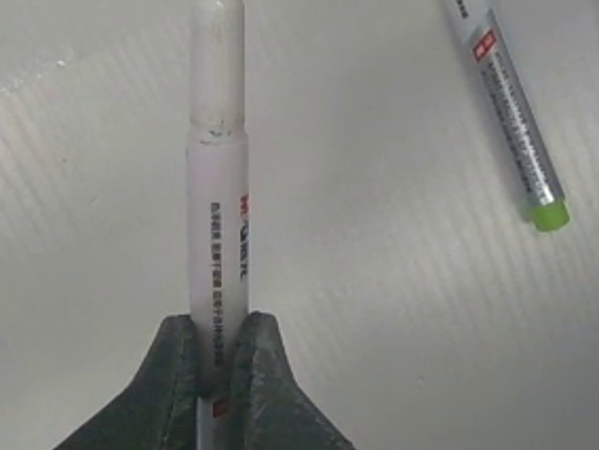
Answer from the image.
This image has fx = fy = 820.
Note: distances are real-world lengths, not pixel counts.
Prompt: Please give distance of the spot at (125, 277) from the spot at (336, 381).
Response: 6.2 centimeters

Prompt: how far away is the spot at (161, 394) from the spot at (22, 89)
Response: 11.9 centimeters

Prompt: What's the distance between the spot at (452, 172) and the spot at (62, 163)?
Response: 9.8 centimeters

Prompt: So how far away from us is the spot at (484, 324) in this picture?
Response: 22.0 centimeters

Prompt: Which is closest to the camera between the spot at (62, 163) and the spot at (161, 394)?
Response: the spot at (161, 394)

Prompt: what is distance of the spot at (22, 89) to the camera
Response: 19.7 centimeters

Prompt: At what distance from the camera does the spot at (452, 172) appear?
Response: 21.1 centimeters

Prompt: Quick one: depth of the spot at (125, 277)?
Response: 20.9 centimeters

